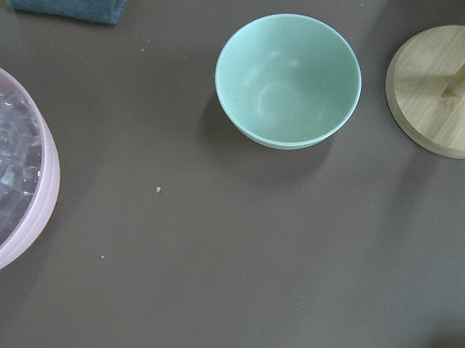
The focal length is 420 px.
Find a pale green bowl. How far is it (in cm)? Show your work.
Location: (286, 142)
Endpoints: (237, 30), (337, 130)
Apparent size = √((337 - 237)² + (130 - 30)²) = 141 px
Real size ≈ 13.4 cm
Depth = focal length · real size / apparent size = 420 · 13.4 / 141 = 39.9 cm
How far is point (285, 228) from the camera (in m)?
0.411
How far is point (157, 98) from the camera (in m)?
0.442
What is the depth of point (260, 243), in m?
0.407
